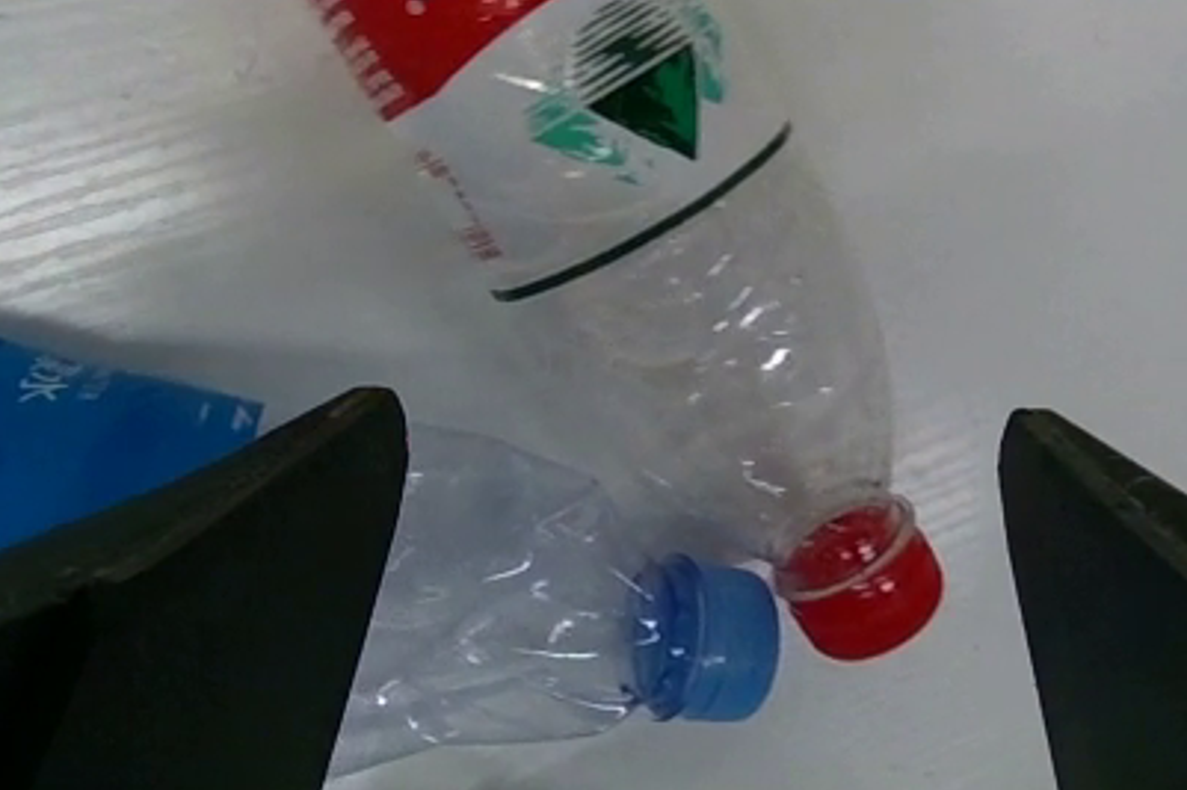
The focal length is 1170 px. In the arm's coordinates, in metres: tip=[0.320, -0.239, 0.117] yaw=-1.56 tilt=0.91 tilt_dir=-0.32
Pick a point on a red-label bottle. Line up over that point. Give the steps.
Red-label bottle: at (522, 22)
Spot straight below the gripper: (530, 357)
Error right in the picture ≈ -0.014 m
Error up in the picture ≈ 0.057 m
Picture right, in the arm's axes = (cos(yaw), sin(yaw)) = (cos(-1.56), sin(-1.56)) = (0.011, -1.000)
Picture up, in the arm's axes = (-sin(yaw), cos(yaw)) = (1.000, 0.011)
Move = error right × picture right + error up × picture up = -0.014 × (0.011, -1.000) + 0.057 × (1.000, 0.011) = (0.057, 0.015) m
Target = tip + move = (0.320, -0.239) + (0.057, 0.015) = (0.377, -0.224) m
Length of the move = √(0.057² + 0.015²) = 0.059 m
Already lined up (within 0.02 m)? 0.059 ≥ 0.02, so no
